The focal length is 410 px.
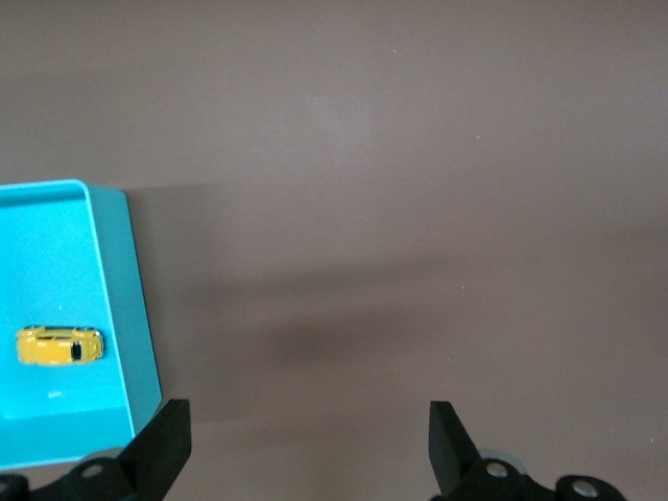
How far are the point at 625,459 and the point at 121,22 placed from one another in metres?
0.931

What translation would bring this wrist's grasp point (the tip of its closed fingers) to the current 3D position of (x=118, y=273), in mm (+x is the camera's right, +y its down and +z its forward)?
(-246, -40, 307)

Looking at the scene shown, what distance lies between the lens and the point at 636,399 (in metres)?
0.596

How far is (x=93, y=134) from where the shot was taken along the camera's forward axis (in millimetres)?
509

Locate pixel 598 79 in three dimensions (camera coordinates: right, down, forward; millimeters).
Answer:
(339, -227, 519)

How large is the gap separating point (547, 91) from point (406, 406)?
0.469 m

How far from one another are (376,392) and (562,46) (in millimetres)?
523

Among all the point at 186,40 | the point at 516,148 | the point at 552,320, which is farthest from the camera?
the point at 552,320

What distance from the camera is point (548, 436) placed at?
1.974 feet

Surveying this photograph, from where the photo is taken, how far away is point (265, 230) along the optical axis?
21.12 inches

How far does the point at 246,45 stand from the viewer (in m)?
0.498

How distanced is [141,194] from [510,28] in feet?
1.696

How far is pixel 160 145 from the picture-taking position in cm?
51.4

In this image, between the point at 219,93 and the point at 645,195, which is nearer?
the point at 219,93

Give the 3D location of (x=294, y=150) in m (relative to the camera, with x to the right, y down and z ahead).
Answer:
(-0.055, -0.134, 0.521)

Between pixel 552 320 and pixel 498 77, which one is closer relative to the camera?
pixel 498 77

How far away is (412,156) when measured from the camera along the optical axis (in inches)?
20.75

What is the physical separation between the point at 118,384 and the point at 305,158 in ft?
1.346

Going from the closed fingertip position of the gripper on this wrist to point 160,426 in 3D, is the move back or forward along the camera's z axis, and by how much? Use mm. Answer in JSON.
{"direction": "back", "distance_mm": 38}

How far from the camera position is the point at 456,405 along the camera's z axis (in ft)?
1.929

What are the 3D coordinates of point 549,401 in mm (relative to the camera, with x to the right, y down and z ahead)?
(313, 216, 592)

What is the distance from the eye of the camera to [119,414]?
55.5 centimetres

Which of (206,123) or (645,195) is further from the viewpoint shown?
(645,195)

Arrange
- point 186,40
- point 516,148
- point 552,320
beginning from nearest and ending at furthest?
point 186,40 < point 516,148 < point 552,320

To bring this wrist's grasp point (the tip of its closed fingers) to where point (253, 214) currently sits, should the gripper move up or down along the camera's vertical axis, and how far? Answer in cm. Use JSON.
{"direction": "up", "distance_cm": 11.6}

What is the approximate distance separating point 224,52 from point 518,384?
1.979ft

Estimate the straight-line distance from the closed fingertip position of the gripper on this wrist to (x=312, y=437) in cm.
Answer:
47.2
